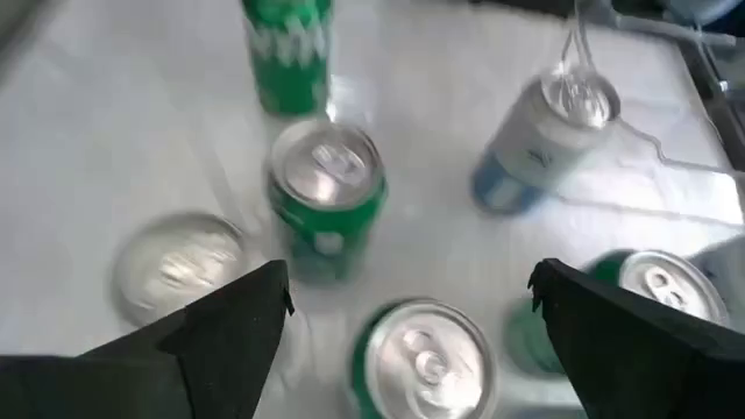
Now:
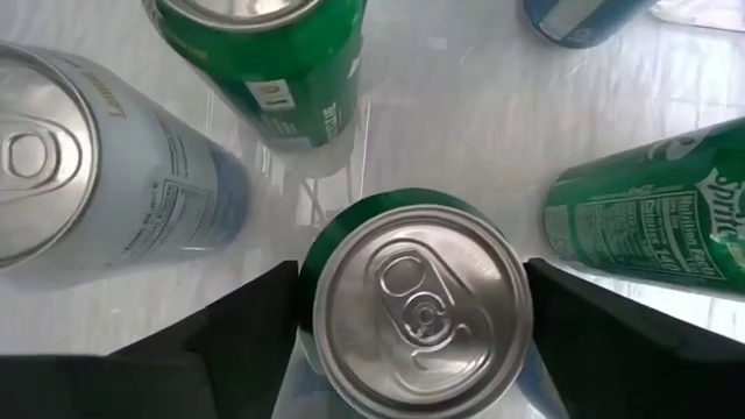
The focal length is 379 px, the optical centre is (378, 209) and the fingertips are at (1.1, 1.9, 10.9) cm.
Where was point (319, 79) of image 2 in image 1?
[353, 236]
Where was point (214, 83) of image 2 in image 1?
[291, 233]
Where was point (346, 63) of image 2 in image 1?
[369, 226]
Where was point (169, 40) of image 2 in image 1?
[276, 209]
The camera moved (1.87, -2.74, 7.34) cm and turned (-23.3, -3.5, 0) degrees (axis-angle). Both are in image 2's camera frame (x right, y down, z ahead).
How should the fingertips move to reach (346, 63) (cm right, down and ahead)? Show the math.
Match in image 1: (369, 226)
Lens distortion: small
With the camera's turn undone = (369, 226) rotated by (23.3, 3.5, 0) degrees = (393, 65)
Disparity in x = 393 − 346 = 47 px
Pixels from centre = 393 − 378 = 15 px
Depth = (focal length × move right − pixels from centre × move ahead) / disparity = (379 × 1.87 − 15 × 7.34) / 47 = (708.73 − 110.1) / 47 = 598.63 / 47 = 12.7 cm
Right of the camera = (x − centre x) × depth / focal length = (346 − 378) × 12.7 / 379 = -1.1 cm
Down from the camera = (y − centre y) × depth / focal length = (63 − 209) × 12.7 / 379 = -4.9 cm
From the fingertips = (right, down, depth) − fingertips = (-1.1, -4.9, 12.7) − (1.1, 1.9, 10.9) = (-2.2, -6.8, 1.8) cm
Between the fingers? no
